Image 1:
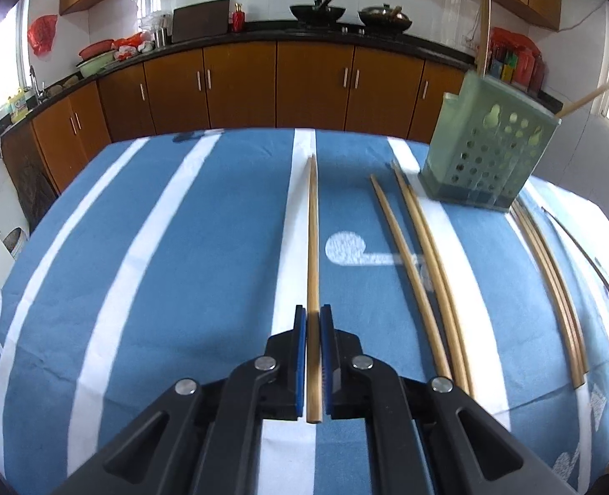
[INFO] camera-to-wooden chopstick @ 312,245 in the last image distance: 16 centimeters
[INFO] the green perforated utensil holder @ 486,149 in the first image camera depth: 20 centimeters
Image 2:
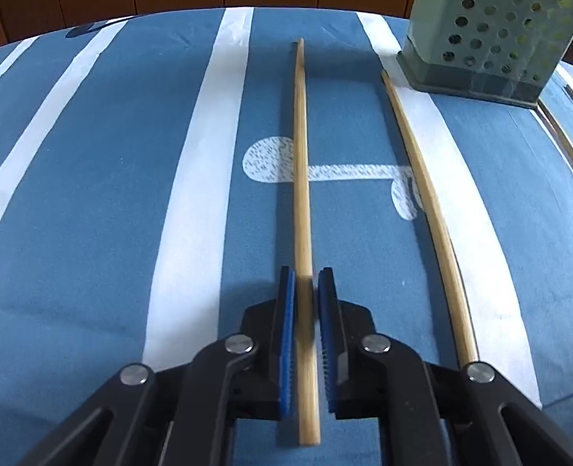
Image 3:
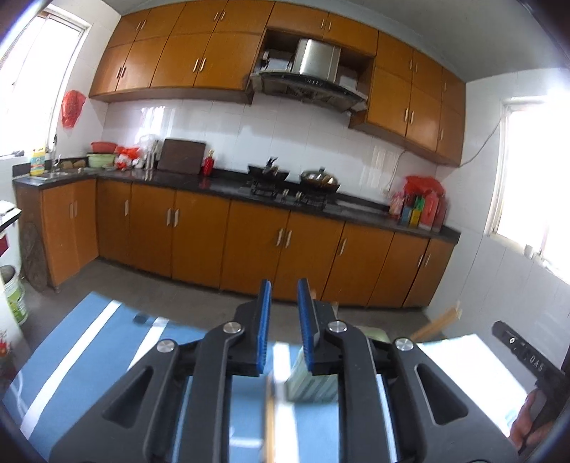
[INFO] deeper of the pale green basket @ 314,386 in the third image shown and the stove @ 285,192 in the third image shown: The stove
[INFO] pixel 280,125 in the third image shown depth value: 176 centimeters
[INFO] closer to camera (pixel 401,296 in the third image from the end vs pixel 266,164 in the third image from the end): Pixel 401,296 in the third image from the end
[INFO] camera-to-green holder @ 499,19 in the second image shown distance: 16 centimeters
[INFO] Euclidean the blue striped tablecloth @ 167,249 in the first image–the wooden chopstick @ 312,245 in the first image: 12 centimeters
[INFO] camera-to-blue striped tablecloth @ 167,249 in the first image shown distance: 19 centimeters
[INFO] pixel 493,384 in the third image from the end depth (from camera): 12 centimeters
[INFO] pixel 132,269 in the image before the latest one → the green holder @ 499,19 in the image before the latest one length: 26 centimeters
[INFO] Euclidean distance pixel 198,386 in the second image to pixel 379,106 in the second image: 19 centimeters
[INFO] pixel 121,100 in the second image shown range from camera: 20 centimeters
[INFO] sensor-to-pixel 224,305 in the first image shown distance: 16 centimeters
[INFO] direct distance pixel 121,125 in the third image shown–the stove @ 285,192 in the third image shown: 190 centimeters
